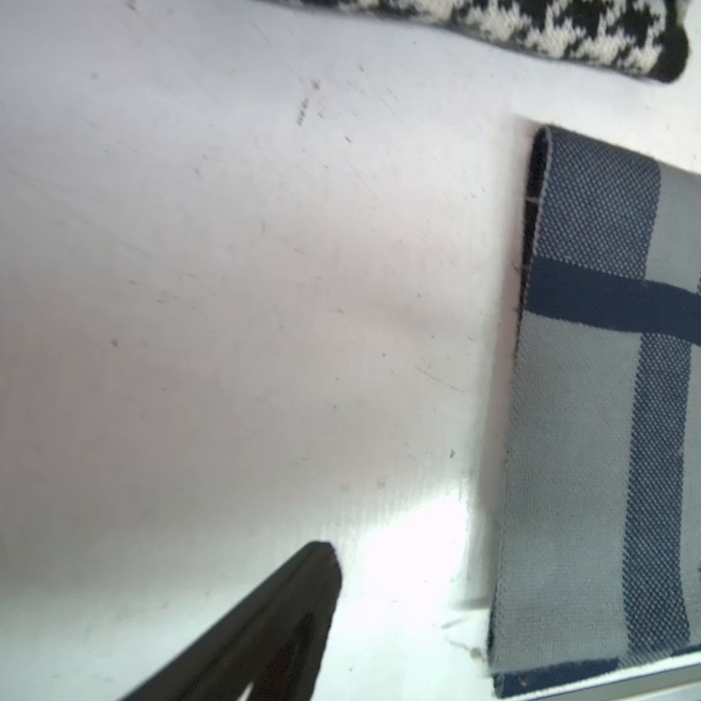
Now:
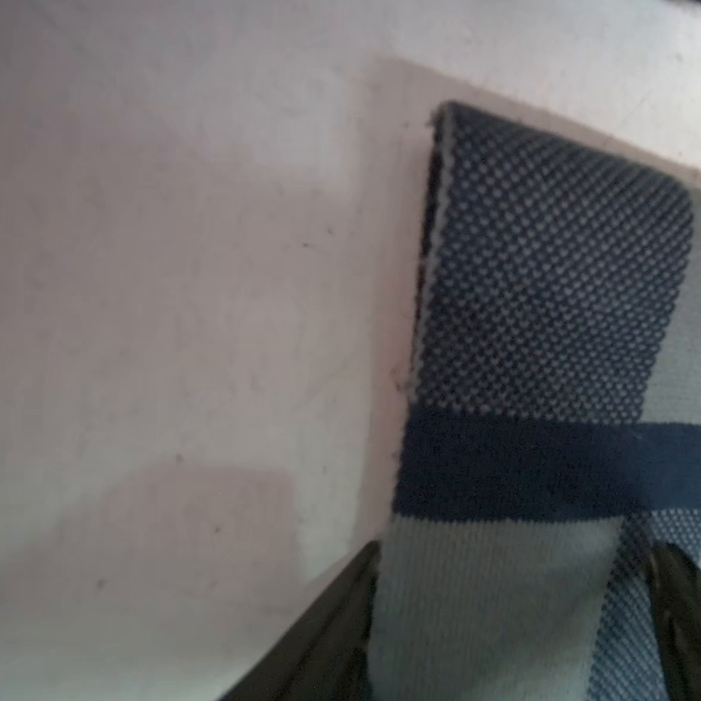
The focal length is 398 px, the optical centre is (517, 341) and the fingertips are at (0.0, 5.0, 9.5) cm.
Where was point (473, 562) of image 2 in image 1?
[563, 342]
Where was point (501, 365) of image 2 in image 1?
[574, 238]
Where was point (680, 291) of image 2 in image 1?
[657, 207]
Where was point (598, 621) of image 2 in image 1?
[633, 397]
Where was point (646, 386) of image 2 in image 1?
[646, 259]
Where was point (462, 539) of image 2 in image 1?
[557, 329]
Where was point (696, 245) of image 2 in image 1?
[663, 184]
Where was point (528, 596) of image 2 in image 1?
[594, 370]
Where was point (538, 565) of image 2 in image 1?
[597, 353]
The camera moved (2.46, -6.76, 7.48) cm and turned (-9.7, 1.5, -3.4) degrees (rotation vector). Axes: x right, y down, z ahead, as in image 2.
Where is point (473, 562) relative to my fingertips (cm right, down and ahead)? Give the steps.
In image 1: (563, 342)
Lens distortion: small
Without the rotation = (563, 342) rotated by (9.7, -1.5, 3.4) degrees = (555, 277)
Disparity in y = 277 - 562 = -285 px
Pixels from centre = 277 - 341 = -64 px
Depth = (focal length × move down - pixels from centre × move ahead) / disparity = (398 × (-6.76) - (-64) × 7.48) / (-285) = (-2690.48 - (-478.72)) / (-285) = -2211.76 / (-285) = 7.8 cm
Right of the camera ≈ -0.9 cm
Down from the camera ≈ 4.0 cm
From the fingertips = (right, down, depth) - fingertips = (-0.9, 4.0, 7.8) - (0.0, 5.0, 9.5) = (-0.9, -1.0, -1.7) cm
Between the fingers? maybe
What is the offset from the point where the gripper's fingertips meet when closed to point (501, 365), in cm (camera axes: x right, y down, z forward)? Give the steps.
In image 1: (574, 238)
Lens distortion: small
Without the rotation = (574, 238) rotated by (9.7, -1.5, 3.4) degrees = (575, 166)
Disparity in y = 166 - 365 = -199 px
Pixels from centre = 166 - 341 = -175 px
Depth = (focal length × move down - pixels from centre × move ahead) / disparity = (398 × (-6.76) - (-175) × 7.48) / (-199) = (-2690.48 - (-1309)) / (-199) = -1381.48 / (-199) = 6.9 cm
Right of the camera = (x - centre x) × depth / focal length = (501 - 517) × 6.9 / 398 = -0.3 cm
Down from the camera = (y - centre y) × depth / focal length = (365 - 341) × 6.9 / 398 = 0.4 cm
From the fingertips = (right, down, depth) - fingertips = (-0.3, 0.4, 6.9) - (0.0, 5.0, 9.5) = (-0.3, -4.6, -2.6) cm
Between the fingers? no
